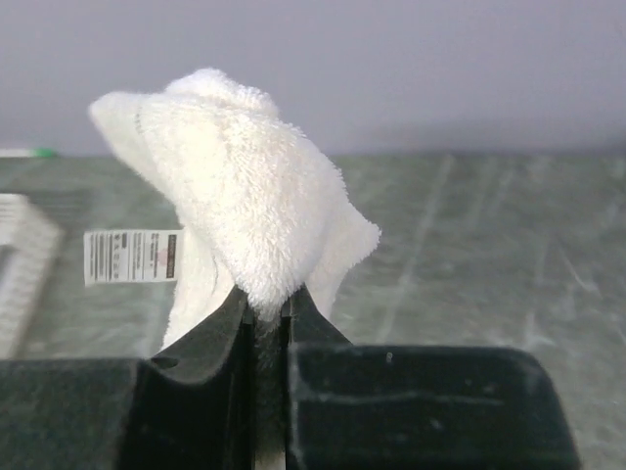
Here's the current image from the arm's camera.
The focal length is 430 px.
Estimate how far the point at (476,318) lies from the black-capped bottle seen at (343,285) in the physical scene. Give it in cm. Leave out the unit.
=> black-capped bottle not found
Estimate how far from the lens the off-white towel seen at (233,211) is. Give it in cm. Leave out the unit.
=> 12.0
